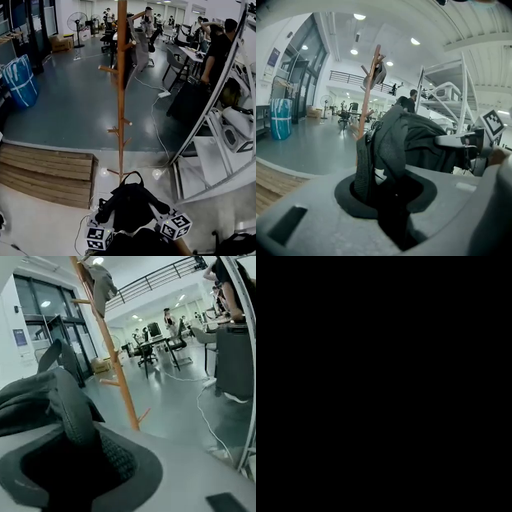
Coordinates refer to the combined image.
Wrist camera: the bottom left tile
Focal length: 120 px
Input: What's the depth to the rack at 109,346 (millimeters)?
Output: Around 502 mm.
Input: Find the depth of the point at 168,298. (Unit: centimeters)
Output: Around 505.9 cm.
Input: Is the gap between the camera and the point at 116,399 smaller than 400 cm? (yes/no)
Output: Yes.
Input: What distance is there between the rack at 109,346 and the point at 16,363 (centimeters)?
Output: Around 270.7 cm.
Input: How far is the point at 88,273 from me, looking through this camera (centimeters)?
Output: Around 38.5 cm.
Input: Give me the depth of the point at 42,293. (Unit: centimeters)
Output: Around 299.9 cm.
